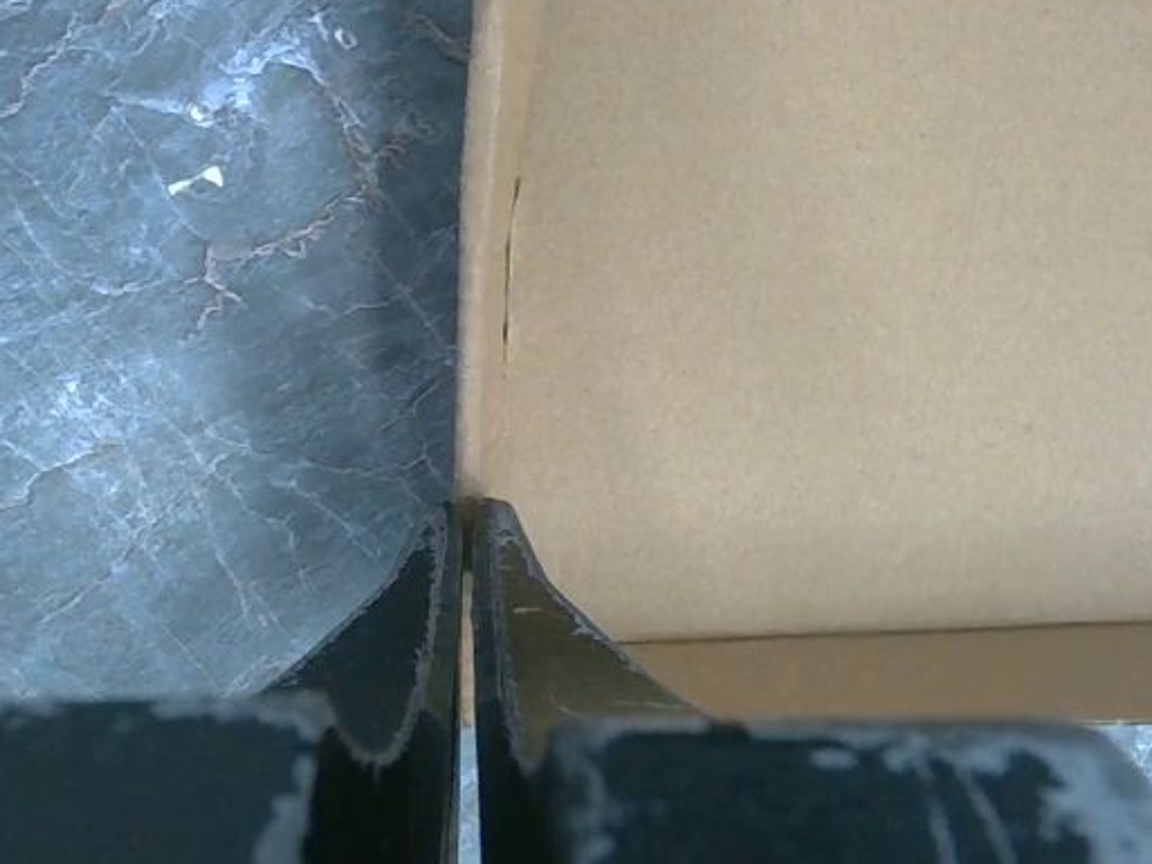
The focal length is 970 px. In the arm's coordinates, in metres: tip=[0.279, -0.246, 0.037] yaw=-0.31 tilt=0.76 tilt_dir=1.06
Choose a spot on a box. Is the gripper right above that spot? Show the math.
Box: at (939, 171)
Going straight down, the gripper lands at: (441, 484)
Gap right in the image ≈ 0.095 m
Gap up in the image ≈ 0.057 m
Image right, in the arm's axes = (cos(yaw), sin(yaw)) = (cos(-0.31), sin(-0.31)) = (0.952, -0.305)
Image up, in the arm's axes = (-sin(yaw), cos(yaw)) = (0.305, 0.952)
Move = gap right · image right + gap up · image up = 0.095 · (0.952, -0.305) + 0.057 · (0.305, 0.952) = (0.108, 0.025) m
Target = tip + move = (0.279, -0.246) + (0.108, 0.025) = (0.387, -0.221) m
Distance to move = √(0.108² + 0.025²) = 0.111 m
Lined up (within 0.02 m)? 0.111 ≥ 0.02, so no
